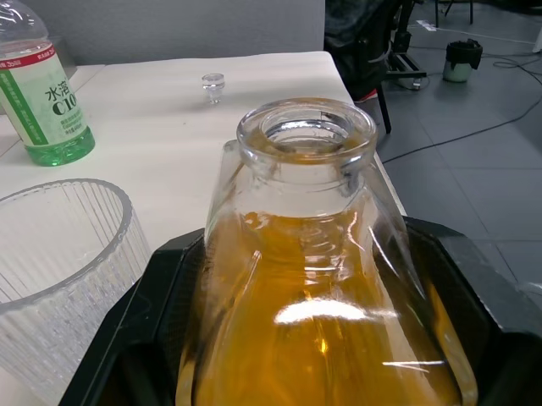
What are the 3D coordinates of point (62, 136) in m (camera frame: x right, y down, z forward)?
(-0.199, -0.065, 0.317)

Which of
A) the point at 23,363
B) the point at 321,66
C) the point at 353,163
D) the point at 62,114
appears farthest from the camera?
the point at 321,66

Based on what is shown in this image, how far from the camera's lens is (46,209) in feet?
0.475

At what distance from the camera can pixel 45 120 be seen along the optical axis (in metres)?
0.302

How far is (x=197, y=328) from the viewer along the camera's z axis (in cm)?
7.0

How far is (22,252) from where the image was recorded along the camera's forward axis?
0.459 ft

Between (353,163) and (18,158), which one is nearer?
(353,163)

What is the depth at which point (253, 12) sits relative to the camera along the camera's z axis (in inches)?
22.31

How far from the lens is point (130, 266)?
123 mm

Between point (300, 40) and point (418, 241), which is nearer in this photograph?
point (418, 241)

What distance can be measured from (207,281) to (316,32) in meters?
0.612

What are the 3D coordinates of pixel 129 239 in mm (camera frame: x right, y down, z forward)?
(-50, 13, 120)

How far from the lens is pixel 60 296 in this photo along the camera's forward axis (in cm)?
10.1

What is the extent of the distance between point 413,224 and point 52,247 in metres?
0.148

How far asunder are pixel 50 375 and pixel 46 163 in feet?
0.882

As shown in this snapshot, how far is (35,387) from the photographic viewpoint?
0.123 meters

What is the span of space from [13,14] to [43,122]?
8.6cm

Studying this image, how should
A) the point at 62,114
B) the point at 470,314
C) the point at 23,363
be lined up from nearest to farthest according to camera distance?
the point at 470,314, the point at 23,363, the point at 62,114

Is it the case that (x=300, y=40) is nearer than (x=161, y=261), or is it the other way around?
(x=161, y=261)

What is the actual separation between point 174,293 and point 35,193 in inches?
4.56

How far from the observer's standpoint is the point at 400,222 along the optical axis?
0.082 meters

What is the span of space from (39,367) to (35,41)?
0.937 ft

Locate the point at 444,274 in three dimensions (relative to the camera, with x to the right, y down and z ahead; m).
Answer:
(0.036, 0.015, 0.069)
